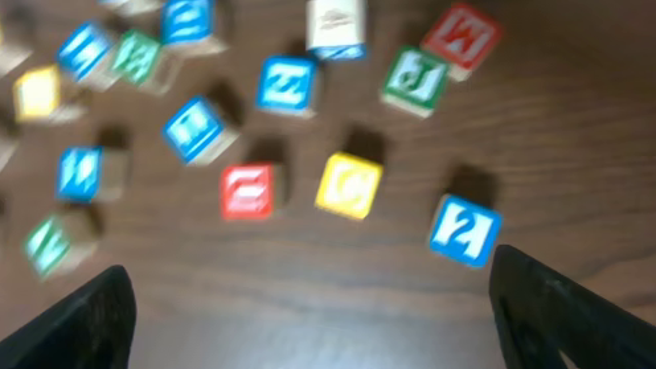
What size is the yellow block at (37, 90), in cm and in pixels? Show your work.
True span ≈ 3.5 cm
Edge pixels: (37, 69), (37, 118)
Span in pixels = 118 - 69 = 49 px
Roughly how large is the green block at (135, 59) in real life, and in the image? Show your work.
True span ≈ 3.2 cm
Edge pixels: (126, 79), (147, 36)
Span in pixels = √((147 - 126)² + (79 - 36)²) = 48 px
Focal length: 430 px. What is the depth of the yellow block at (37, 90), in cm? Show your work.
Depth = focal length × true span / span in pixels = 430 × 3.5 / 49 = 30.7 cm
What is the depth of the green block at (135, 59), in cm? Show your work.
Depth = focal length × true span / span in pixels = 430 × 3.2 / 48 = 28.7 cm
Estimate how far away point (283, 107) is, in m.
0.256
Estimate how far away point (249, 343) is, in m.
0.279
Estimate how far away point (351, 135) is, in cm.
27.6
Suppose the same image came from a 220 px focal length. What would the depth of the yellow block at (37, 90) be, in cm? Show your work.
Depth = focal length × true span / span in pixels = 220 × 3.5 / 49 = 15.7 cm
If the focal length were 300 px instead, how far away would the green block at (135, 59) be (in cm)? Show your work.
Depth = focal length × true span / span in pixels = 300 × 3.2 / 48 = 20.0 cm
